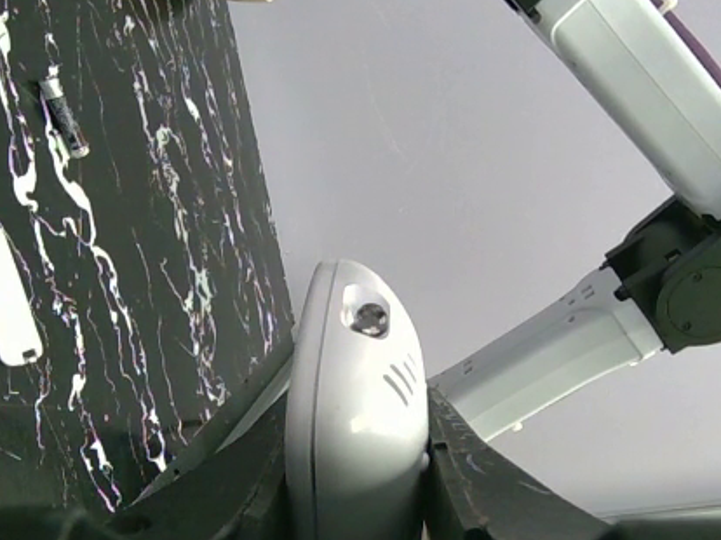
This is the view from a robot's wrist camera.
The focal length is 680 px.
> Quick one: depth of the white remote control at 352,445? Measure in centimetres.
Around 9.0 cm
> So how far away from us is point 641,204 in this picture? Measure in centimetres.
Around 77.8 cm
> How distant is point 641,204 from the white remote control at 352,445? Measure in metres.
Around 0.767 m
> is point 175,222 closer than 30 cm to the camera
Nope
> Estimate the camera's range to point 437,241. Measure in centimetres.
Around 81.7 cm
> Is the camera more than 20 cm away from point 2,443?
Yep
